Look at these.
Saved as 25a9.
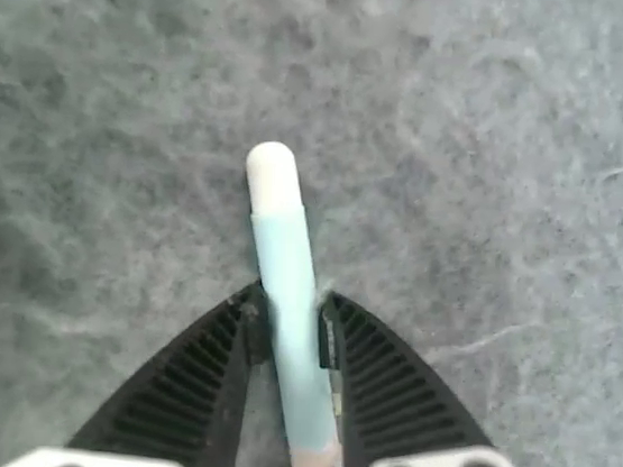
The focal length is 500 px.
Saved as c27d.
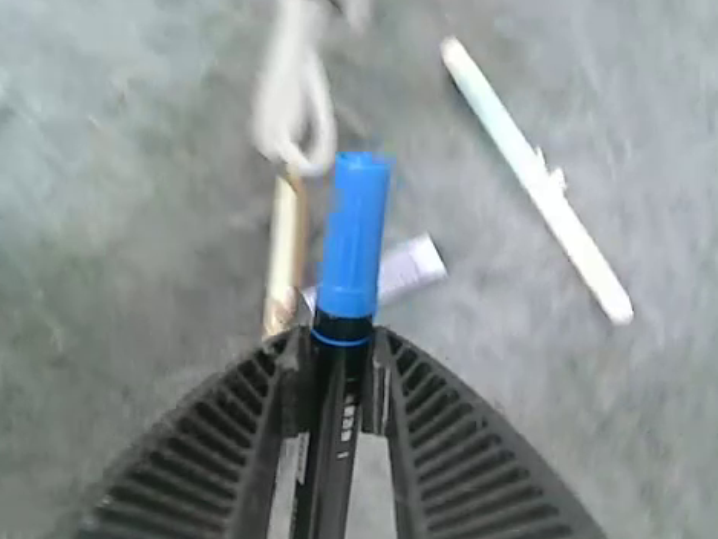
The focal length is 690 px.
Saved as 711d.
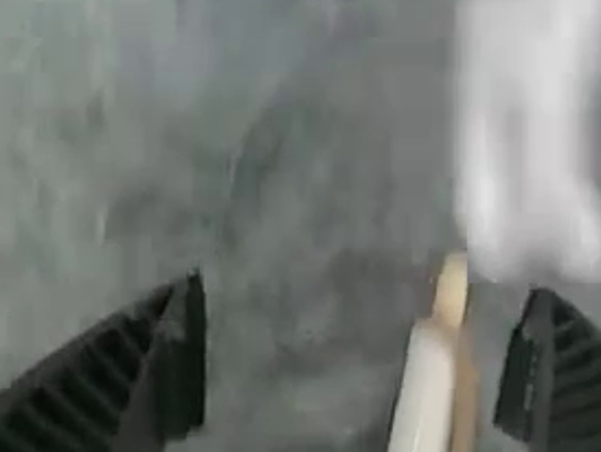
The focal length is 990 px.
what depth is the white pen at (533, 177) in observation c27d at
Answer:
12.6 inches
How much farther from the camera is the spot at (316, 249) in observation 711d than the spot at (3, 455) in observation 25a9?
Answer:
2.7 inches
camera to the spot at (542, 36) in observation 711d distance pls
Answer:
8.2 inches
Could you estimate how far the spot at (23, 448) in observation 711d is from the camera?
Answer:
4.0 inches
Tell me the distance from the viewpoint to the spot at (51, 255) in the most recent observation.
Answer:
7.3 inches
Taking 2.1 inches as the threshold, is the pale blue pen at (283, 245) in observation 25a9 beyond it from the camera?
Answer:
yes
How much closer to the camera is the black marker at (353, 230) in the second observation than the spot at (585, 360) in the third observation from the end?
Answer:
1.3 inches
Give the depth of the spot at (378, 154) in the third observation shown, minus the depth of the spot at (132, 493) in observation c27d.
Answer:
4.1 inches
